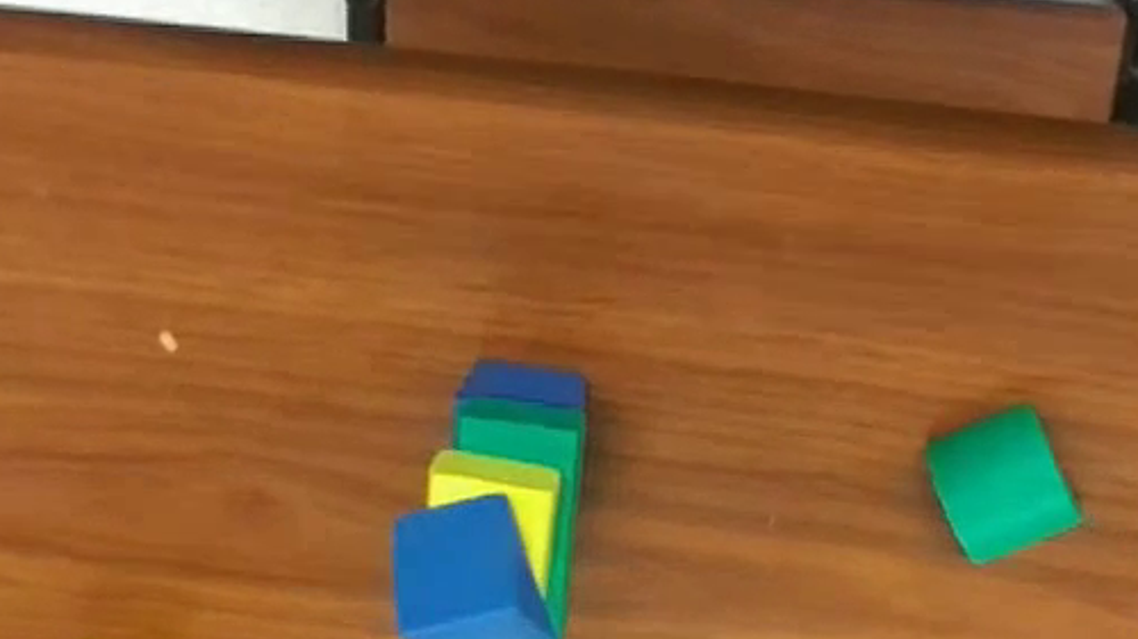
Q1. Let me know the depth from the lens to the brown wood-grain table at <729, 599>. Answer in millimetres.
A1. 462 millimetres

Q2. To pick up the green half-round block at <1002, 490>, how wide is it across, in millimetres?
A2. 31 millimetres

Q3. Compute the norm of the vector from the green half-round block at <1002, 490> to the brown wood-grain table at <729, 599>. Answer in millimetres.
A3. 86 millimetres

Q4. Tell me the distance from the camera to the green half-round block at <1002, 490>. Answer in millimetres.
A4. 419 millimetres

